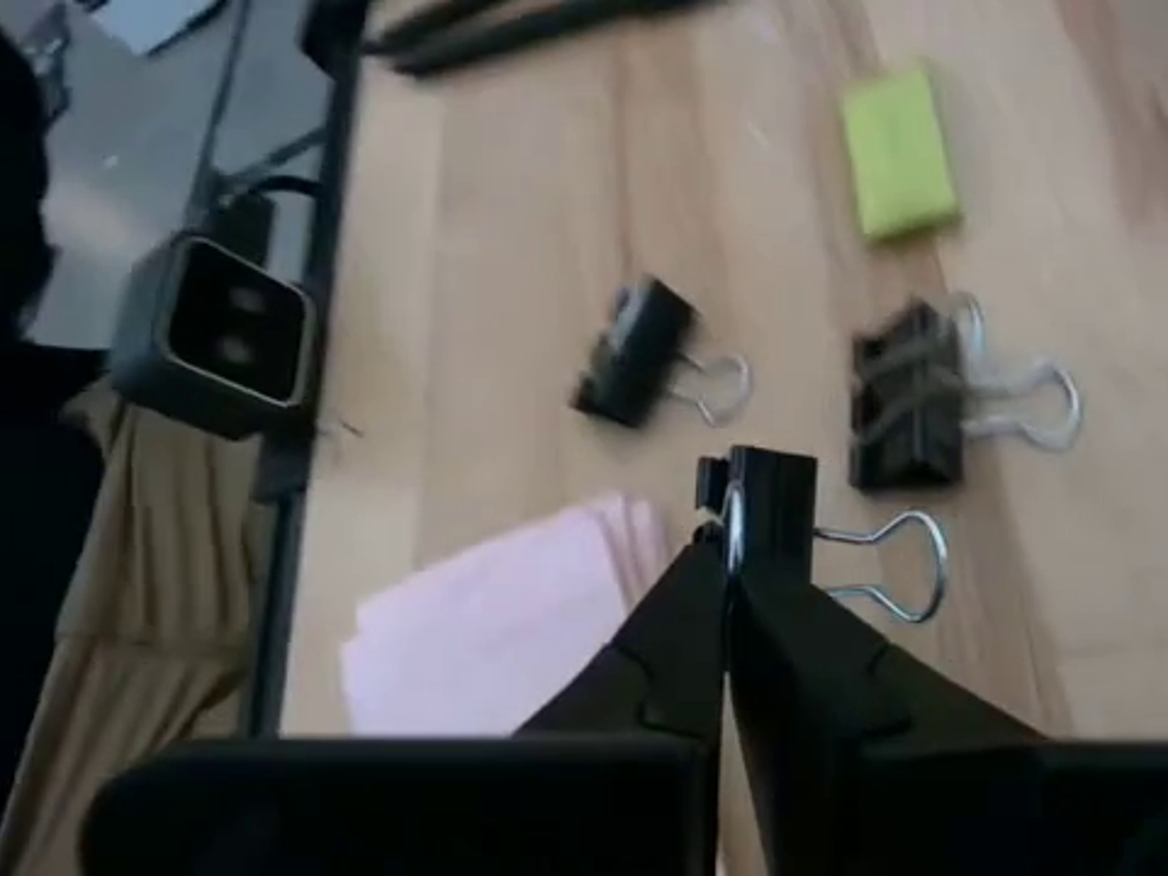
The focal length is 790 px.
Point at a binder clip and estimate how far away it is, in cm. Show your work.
Pixel: (633, 356)
Opposite edges: (601, 337), (744, 406)
Size in the image = sqrt((744 - 601)**2 + (406 - 337)**2) = 159 px
Real size ~ 3.7 cm
Distance = focal length * real size / size in the image = 790 * 3.7 / 159 = 18.4 cm
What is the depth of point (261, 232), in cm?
25.4
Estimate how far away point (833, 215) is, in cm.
17.9
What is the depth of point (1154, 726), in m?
0.118
